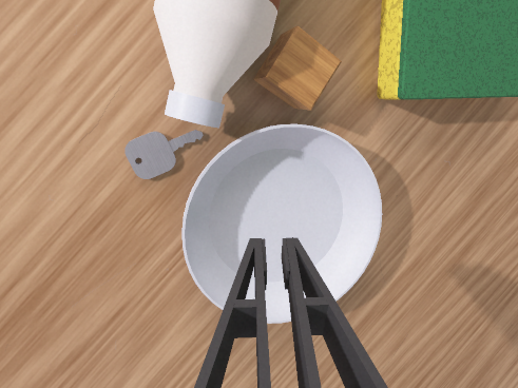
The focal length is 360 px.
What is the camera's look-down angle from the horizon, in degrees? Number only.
69
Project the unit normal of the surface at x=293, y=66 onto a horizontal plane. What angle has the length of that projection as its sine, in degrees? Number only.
0
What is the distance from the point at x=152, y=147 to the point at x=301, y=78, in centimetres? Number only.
10
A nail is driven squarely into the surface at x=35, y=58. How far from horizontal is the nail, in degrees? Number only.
90
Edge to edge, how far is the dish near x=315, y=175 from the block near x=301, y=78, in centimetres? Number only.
1
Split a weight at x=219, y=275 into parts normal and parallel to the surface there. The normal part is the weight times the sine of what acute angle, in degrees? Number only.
52
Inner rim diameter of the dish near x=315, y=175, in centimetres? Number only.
13
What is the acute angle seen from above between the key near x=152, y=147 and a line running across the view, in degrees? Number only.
22
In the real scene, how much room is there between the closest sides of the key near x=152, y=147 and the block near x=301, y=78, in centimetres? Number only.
5
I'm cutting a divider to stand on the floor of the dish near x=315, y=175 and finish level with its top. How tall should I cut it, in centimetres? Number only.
2
